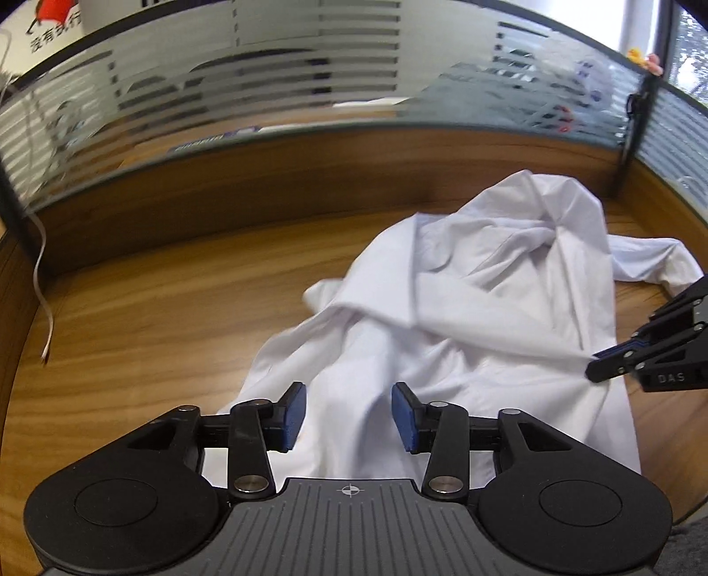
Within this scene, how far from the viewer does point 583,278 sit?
0.320m

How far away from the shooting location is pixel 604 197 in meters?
0.532

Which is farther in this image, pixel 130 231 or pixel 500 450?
pixel 130 231

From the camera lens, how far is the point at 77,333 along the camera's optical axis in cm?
29.6

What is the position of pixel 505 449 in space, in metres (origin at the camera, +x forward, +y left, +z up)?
(0.072, -0.038, -0.038)

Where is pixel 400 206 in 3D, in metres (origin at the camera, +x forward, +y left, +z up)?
(0.458, -0.066, 0.136)

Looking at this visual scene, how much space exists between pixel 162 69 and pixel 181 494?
437 mm

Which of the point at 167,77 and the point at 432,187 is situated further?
the point at 432,187

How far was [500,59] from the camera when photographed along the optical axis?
343 millimetres

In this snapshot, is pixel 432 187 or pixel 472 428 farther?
pixel 432 187

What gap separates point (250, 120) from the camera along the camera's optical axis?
347mm

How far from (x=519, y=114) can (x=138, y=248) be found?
618 mm

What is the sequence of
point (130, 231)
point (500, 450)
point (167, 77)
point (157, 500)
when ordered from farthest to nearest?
point (130, 231) → point (167, 77) → point (500, 450) → point (157, 500)

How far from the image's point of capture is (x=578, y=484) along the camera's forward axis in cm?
4.9

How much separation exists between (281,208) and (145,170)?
200 mm

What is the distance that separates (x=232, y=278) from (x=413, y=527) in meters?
0.351

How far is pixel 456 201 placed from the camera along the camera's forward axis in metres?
0.475

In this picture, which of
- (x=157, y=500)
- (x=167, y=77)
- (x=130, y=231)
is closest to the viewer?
(x=157, y=500)

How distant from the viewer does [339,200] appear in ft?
1.465

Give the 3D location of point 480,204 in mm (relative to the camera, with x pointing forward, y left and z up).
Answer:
(390, -161, 123)

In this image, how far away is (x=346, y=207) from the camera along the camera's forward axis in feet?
1.486

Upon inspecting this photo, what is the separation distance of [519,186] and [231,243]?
0.378m

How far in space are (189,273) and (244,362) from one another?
0.150 m
